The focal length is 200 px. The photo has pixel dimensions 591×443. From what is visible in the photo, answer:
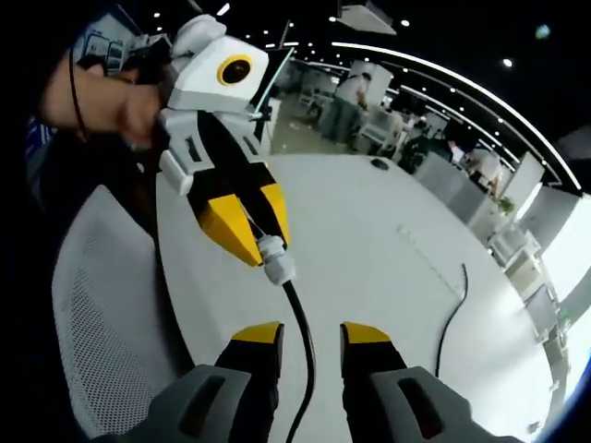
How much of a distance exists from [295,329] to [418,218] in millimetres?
611

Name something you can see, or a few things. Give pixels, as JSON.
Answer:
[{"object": "black cable", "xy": [300, 323]}]

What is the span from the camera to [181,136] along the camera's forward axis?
0.341 feet

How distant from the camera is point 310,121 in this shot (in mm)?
3900

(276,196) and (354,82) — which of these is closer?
(276,196)

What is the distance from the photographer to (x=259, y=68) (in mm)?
115

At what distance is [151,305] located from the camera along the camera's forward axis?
21.2 cm

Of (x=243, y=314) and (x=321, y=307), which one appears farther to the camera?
(x=321, y=307)

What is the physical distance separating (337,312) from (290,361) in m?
0.12

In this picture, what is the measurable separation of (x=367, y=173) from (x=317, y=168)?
257 millimetres

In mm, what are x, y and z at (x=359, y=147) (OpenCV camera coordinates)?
(925, -1379, 2984)

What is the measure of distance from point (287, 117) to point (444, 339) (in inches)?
173.13

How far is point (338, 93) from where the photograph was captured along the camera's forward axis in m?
2.74

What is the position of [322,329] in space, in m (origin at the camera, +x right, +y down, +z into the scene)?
(0.028, 0.155, 0.275)

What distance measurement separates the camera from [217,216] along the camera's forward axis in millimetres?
104

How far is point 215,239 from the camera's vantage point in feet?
0.37

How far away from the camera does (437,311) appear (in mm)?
350

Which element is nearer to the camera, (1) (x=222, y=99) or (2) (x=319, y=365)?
(1) (x=222, y=99)
